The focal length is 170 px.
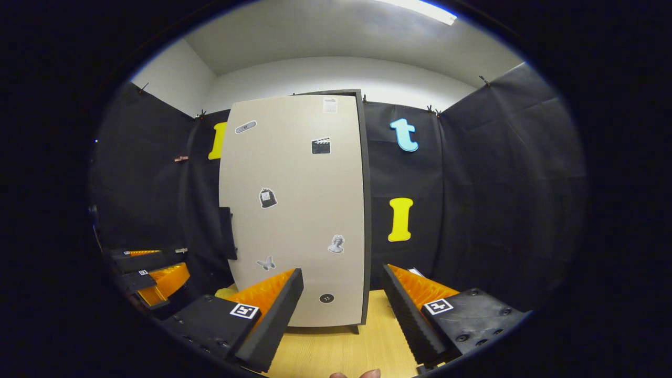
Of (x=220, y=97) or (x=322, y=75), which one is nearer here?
(x=220, y=97)

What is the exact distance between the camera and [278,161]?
335 mm

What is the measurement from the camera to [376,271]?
88.7 centimetres

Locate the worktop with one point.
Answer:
(341, 351)

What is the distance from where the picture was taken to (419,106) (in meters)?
0.987

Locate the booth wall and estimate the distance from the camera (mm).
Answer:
(472, 199), 671 mm

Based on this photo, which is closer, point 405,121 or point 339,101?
point 339,101

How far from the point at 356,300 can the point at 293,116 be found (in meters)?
0.542

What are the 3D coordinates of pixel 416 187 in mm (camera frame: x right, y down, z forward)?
(461, -39, 914)

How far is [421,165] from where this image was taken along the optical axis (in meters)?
0.920

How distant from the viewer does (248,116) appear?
331mm

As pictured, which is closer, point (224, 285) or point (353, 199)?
point (353, 199)

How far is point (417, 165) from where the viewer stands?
920mm

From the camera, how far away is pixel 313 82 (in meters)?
1.029

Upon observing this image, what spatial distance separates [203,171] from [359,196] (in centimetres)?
96.7

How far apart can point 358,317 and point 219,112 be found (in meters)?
1.420

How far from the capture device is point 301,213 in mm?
347

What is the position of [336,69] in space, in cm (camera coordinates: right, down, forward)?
(-1.3, -115.8, 103.5)

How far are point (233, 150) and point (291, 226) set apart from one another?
239mm
